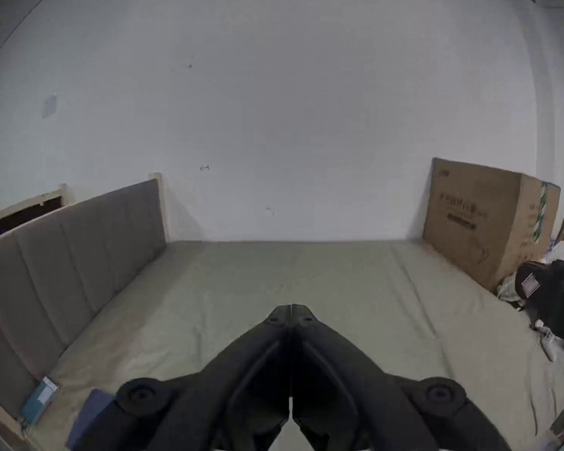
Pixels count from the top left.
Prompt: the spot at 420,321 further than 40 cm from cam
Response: Yes.

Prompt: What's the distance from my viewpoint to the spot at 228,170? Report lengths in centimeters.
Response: 102.7 cm.

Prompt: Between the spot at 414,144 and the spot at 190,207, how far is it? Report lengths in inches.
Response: 49.2 in.

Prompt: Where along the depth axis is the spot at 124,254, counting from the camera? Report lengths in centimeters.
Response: 70.8 cm.

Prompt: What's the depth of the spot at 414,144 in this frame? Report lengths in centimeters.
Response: 97.2 cm.

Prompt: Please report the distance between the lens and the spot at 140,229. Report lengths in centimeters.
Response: 82.8 cm.

